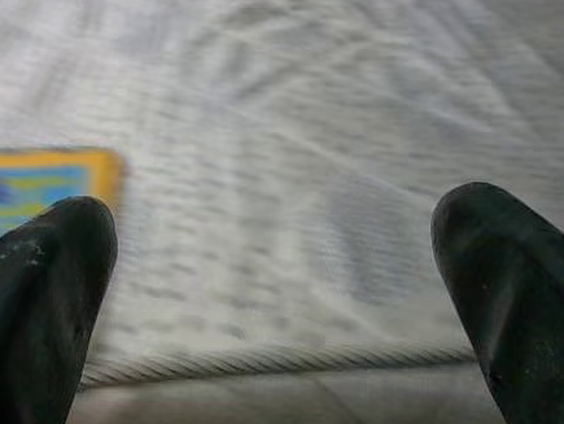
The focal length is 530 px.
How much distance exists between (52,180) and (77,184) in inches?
0.61

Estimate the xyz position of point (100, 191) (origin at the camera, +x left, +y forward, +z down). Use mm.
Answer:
(109, 312, -12)

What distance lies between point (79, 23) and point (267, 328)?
1.279 feet

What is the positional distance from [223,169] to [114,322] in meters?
0.13

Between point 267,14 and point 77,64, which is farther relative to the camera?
point 267,14

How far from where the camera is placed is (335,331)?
26.4 cm

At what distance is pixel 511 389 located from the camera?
0.08 metres

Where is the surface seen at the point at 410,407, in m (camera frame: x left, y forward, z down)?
(-0.059, 0.250, 0.090)

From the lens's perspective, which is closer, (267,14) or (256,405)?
(256,405)

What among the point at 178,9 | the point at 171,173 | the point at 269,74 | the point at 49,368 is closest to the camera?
the point at 49,368

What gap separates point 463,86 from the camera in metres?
0.46

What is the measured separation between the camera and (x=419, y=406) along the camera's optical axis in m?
0.25

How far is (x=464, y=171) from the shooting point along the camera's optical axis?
368mm

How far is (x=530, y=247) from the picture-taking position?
0.251 ft

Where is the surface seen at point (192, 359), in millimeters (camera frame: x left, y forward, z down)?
(42, 246, 69)

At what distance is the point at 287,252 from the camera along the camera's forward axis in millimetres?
299

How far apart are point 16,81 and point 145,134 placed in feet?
0.44

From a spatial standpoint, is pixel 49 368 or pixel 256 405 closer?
pixel 49 368

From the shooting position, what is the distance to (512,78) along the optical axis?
0.48m

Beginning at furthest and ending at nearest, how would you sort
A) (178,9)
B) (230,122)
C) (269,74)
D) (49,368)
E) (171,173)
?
(178,9) → (269,74) → (230,122) → (171,173) → (49,368)

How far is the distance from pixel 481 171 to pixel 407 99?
10.0 cm

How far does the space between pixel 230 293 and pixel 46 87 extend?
254 millimetres

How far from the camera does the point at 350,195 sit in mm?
341
